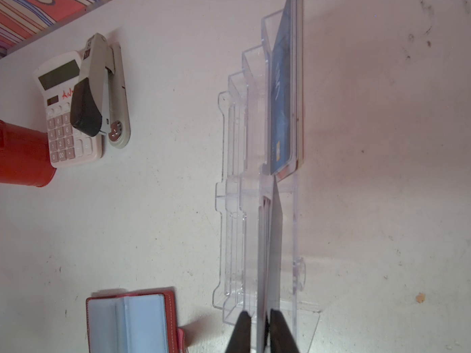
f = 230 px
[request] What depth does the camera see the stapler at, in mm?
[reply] 299
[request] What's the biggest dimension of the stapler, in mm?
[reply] 136
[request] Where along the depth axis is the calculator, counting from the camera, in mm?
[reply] 347
